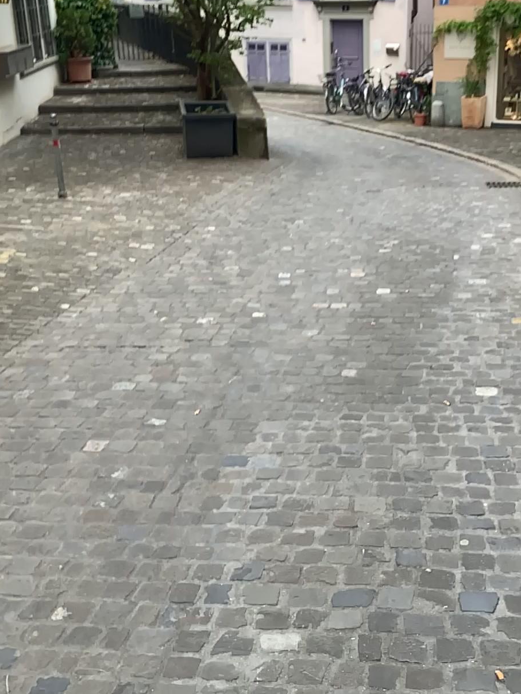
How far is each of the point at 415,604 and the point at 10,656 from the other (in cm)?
103

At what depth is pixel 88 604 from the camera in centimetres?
258

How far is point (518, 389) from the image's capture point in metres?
3.81

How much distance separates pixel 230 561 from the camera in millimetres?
2727

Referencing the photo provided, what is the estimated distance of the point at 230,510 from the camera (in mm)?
3008

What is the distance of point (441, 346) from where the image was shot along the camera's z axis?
4.42 m

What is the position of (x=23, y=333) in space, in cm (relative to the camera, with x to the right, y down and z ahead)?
(-123, -7, 486)

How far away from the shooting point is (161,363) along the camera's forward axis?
14.3 ft

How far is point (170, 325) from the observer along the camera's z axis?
195 inches

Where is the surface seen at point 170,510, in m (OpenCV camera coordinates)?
(-0.29, 0.52, 3.04)

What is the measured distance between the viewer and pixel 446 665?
7.30ft

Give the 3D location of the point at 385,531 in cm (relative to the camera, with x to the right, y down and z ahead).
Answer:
(38, 56, 283)

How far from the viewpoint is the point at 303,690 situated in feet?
7.16
